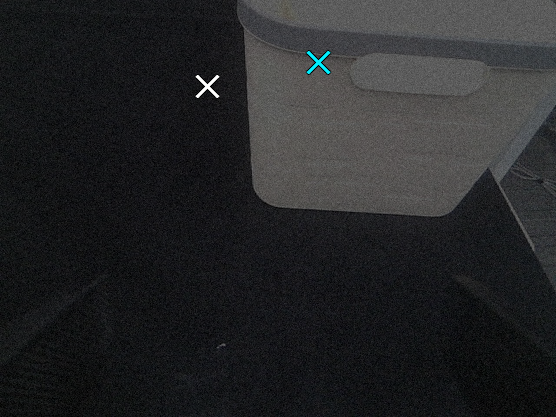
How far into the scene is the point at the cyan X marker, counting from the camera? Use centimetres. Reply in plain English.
28.9 cm, roughly.
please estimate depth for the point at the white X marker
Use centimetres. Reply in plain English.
52.6 cm, roughly.
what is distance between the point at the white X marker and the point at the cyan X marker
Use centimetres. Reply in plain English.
Roughly 26.6 cm.
